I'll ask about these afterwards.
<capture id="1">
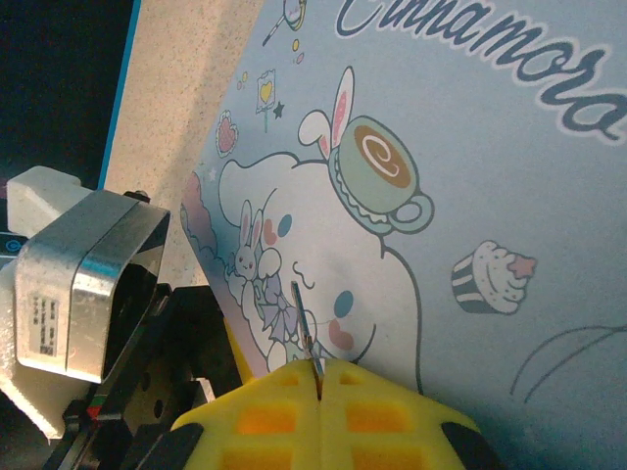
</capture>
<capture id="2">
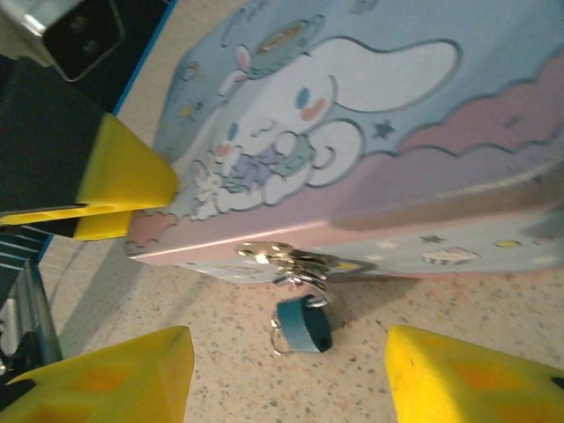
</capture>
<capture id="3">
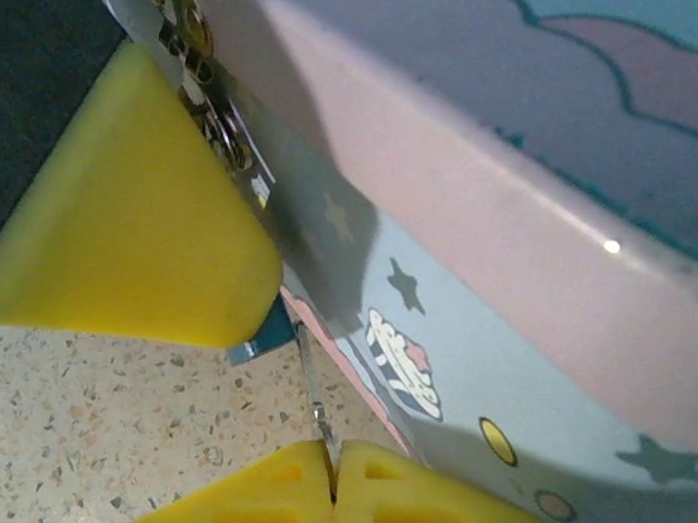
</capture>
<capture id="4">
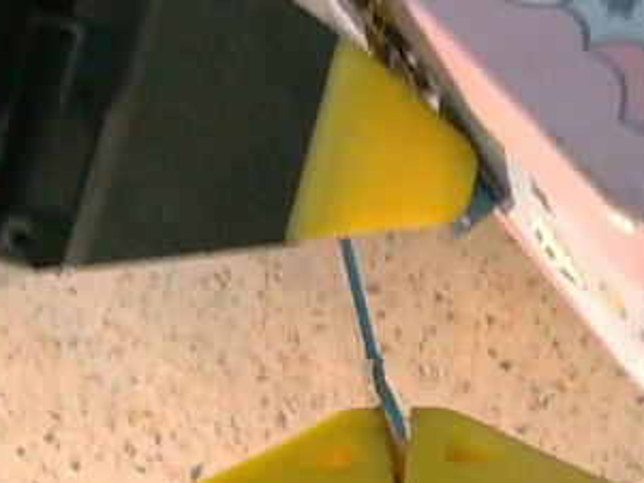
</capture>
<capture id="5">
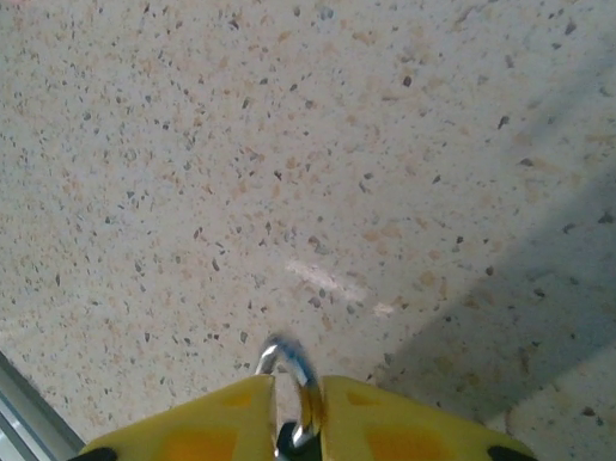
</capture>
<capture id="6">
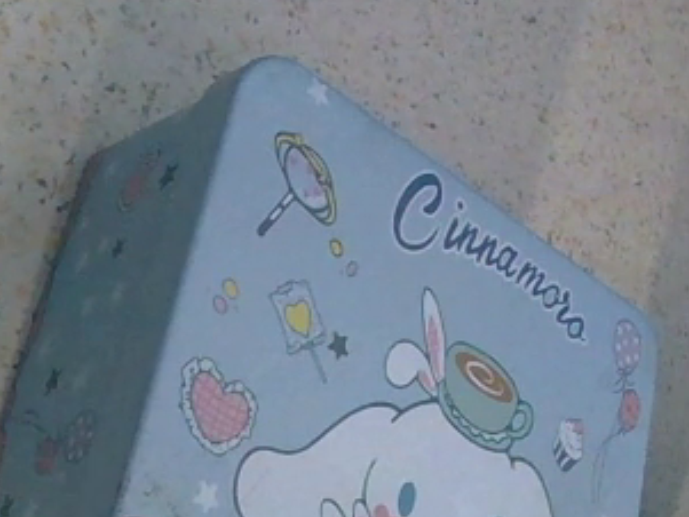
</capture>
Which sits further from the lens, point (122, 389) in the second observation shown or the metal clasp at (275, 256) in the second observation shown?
That would be the metal clasp at (275, 256) in the second observation shown.
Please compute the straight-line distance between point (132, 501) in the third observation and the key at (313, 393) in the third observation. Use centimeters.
They're about 5.5 cm apart.
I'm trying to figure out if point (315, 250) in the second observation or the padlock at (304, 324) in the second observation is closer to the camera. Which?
Point (315, 250) in the second observation, I think.
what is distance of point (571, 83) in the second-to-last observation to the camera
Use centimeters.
8.4 cm.
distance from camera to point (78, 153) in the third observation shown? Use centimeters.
6.0 cm from the camera.
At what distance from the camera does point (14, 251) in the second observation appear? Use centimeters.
It's about 58.4 cm away.
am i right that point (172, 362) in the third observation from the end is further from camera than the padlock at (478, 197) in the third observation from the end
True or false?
true
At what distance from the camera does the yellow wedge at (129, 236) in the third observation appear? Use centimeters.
Maybe 6.6 cm.
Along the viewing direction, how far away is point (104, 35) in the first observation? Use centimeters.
About 57.9 cm from the camera.
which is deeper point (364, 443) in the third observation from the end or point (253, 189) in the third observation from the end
Point (253, 189) in the third observation from the end is deeper.
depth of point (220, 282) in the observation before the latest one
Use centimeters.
Around 14.0 cm.
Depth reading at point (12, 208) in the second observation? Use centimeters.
The camera is 11.1 cm from point (12, 208) in the second observation.
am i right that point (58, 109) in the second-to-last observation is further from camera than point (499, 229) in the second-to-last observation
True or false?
true
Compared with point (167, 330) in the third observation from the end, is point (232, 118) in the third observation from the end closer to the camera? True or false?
true
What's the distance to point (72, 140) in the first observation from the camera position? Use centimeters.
It's roughly 59.3 cm from the lens.
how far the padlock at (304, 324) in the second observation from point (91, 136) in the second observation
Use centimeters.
roughly 11.0 cm
